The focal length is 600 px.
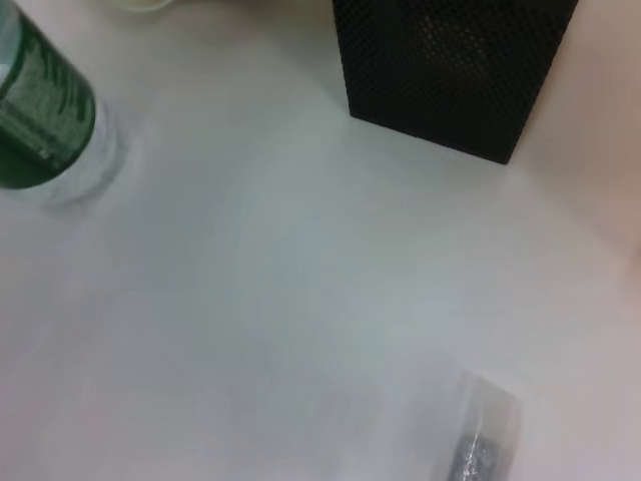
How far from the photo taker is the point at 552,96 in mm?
260

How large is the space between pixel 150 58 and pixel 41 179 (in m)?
0.084

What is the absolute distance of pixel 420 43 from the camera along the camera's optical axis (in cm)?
19.8

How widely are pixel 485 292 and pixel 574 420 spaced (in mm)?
56

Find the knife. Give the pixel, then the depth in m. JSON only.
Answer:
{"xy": [481, 441], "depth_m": 0.225}

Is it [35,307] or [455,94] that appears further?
[35,307]

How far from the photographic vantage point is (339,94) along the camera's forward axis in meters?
0.273

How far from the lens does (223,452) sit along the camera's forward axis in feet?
0.772

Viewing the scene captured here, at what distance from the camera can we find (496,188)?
0.252m

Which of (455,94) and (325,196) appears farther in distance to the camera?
(325,196)

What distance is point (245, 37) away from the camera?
11.33 inches

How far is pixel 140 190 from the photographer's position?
0.889 ft

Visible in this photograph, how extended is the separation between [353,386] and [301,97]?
129 mm

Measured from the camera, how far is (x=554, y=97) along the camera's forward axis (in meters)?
0.260

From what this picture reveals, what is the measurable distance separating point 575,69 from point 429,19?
109 mm

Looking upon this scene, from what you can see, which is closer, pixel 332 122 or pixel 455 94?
pixel 455 94

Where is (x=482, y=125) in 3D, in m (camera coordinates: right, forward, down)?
(0.059, 0.232, -0.044)

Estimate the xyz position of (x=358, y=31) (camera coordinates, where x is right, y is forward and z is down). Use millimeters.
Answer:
(10, 204, -70)

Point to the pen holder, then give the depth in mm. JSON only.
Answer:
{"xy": [451, 70], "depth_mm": 205}
